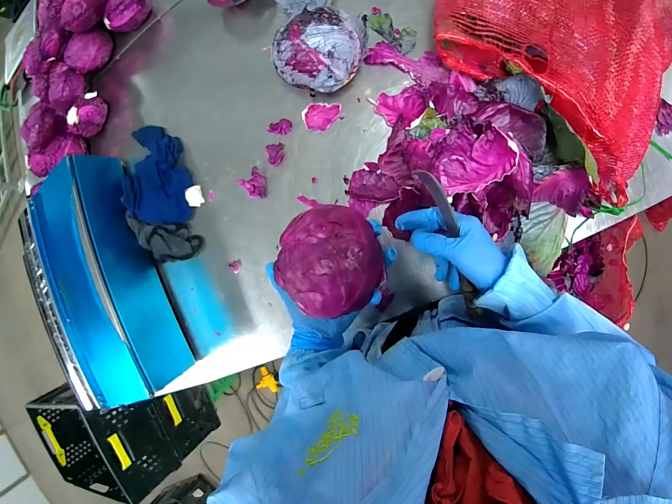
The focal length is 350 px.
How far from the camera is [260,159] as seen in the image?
1.886 feet

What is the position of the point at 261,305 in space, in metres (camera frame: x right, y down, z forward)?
(-0.135, 0.095, 0.612)

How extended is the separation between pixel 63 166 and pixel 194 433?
0.997 metres

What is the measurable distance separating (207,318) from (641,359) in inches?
26.61

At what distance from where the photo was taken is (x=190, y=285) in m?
0.645

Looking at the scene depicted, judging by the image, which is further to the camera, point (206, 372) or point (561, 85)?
point (206, 372)

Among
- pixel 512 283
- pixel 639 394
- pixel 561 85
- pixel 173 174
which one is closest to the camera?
pixel 639 394

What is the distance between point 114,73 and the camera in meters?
0.641

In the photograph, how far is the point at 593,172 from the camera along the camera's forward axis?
0.352 metres

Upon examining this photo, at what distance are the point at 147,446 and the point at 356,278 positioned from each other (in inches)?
39.18

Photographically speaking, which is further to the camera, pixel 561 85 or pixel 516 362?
pixel 561 85

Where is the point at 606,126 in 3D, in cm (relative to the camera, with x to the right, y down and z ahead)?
(37.3, -18.5, 34.9)

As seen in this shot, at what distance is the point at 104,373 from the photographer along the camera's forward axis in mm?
522

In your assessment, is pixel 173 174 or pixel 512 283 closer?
pixel 512 283

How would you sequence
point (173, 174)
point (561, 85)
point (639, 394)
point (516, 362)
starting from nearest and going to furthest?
point (639, 394) < point (516, 362) < point (561, 85) < point (173, 174)

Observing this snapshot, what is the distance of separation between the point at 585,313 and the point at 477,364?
0.213 m

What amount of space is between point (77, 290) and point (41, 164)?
0.417 meters

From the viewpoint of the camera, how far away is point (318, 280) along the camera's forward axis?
33.8 centimetres

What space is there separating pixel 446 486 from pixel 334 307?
0.216 meters

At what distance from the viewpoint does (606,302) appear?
0.968 m

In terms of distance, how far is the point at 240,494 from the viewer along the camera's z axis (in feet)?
0.668

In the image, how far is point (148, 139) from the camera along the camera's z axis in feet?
1.961

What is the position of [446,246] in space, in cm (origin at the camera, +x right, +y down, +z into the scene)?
(11.6, -0.7, 35.2)
